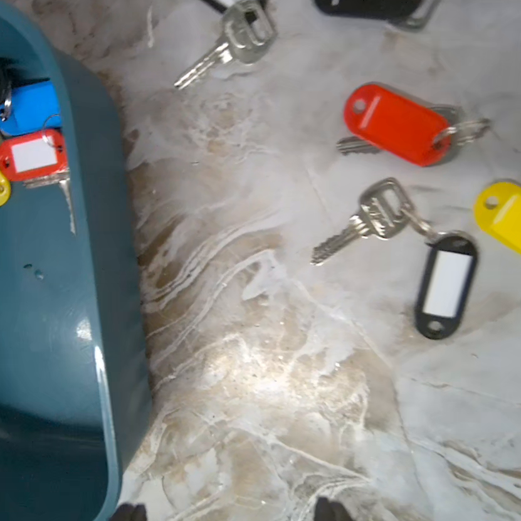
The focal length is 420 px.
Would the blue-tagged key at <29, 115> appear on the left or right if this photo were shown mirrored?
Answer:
right
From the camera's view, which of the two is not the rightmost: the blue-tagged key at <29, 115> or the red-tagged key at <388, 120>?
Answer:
the blue-tagged key
